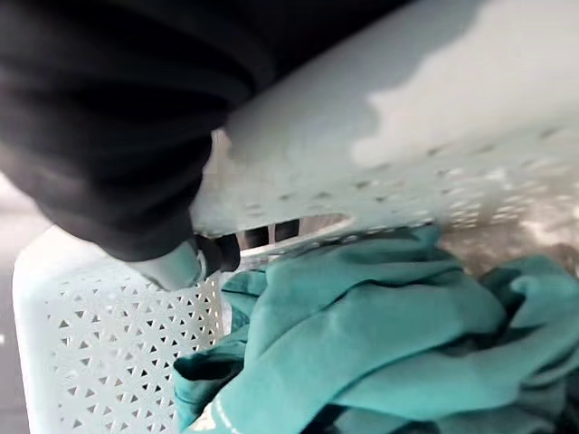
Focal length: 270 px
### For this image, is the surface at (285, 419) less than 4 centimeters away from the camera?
No.

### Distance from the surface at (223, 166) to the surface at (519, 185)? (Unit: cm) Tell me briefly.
Roughly 9.5 centimeters.

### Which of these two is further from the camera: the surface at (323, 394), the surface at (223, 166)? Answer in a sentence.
The surface at (323, 394) is deeper.

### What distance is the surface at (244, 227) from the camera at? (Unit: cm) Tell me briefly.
Depth: 9.7 centimeters.

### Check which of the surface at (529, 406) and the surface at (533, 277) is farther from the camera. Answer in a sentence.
I think the surface at (533, 277).

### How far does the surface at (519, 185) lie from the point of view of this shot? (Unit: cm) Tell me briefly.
Depth: 8.9 centimeters.

